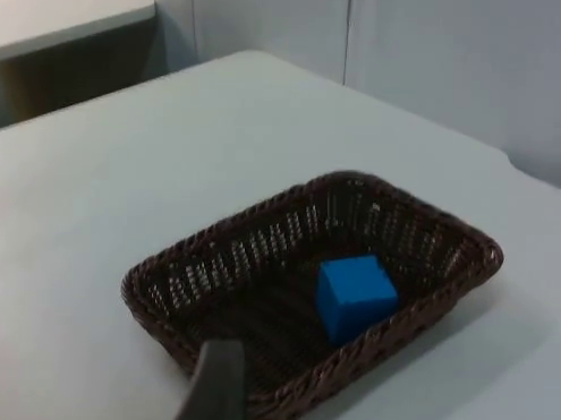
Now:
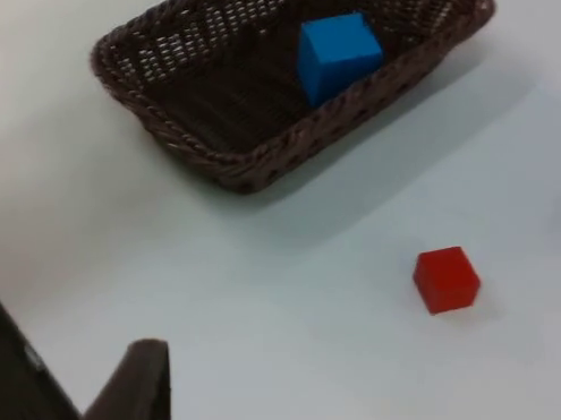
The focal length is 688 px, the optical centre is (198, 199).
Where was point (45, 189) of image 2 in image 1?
[67, 416]
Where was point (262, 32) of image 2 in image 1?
[283, 263]
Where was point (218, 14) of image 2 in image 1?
[242, 247]
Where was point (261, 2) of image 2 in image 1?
[282, 237]
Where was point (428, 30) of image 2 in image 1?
[442, 273]
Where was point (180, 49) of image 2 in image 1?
[206, 278]
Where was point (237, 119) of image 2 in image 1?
[259, 350]
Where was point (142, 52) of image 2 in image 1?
[170, 281]
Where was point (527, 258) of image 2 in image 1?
out of view
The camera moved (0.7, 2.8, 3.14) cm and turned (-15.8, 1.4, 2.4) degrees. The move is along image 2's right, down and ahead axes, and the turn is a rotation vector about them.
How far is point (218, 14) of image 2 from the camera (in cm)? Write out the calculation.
Same point in image 1: (242, 247)
Lens distortion: small
Corrected for the turn = (242, 247) rotated by (15.8, -1.4, -2.4) degrees = (224, 54)
Parallax in y = 54 - 14 = 40 px
Pixels from centre = 54 - 199 = -145 px
Depth = (focal length * move down - pixels from centre * move ahead) / parallax = (688 * 2.8 - (-145) * 3.14) / 40 = (1926.4 - (-455.3)) / 40 = 2381.7 / 40 = 59.5 cm
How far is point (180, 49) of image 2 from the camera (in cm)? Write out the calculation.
Same point in image 1: (206, 278)
Lens distortion: small
Corrected for the turn = (206, 278) rotated by (15.8, -1.4, -2.4) degrees = (188, 87)
Parallax in y = 87 - 49 = 38 px
Pixels from centre = 87 - 199 = -112 px
Depth = (focal length * move down - pixels from centre * move ahead) / parallax = (688 * 2.8 - (-112) * 3.14) / 38 = (1926.4 - (-351.68)) / 38 = 2278.08 / 38 = 59.9 cm
